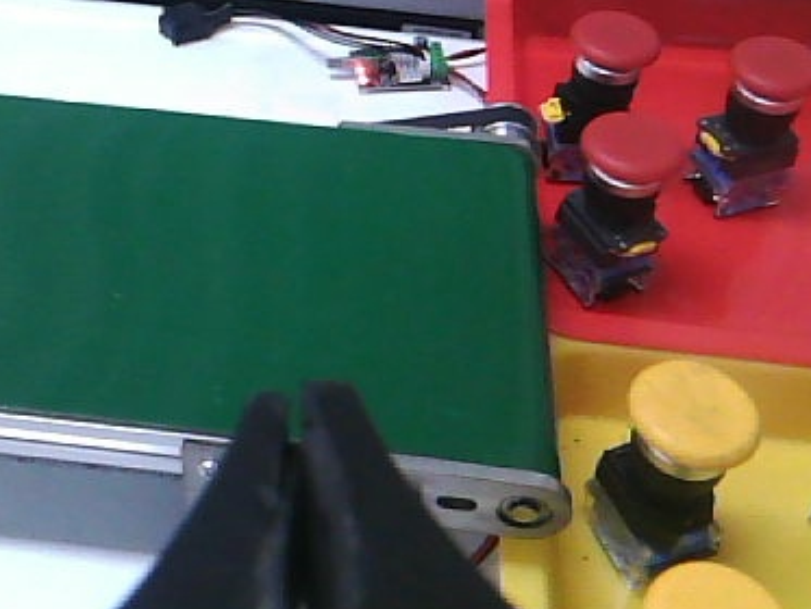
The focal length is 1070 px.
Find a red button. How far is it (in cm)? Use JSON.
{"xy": [616, 42], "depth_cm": 45.2}
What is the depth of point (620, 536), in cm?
35.1
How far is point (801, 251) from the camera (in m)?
0.468
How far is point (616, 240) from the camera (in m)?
0.419
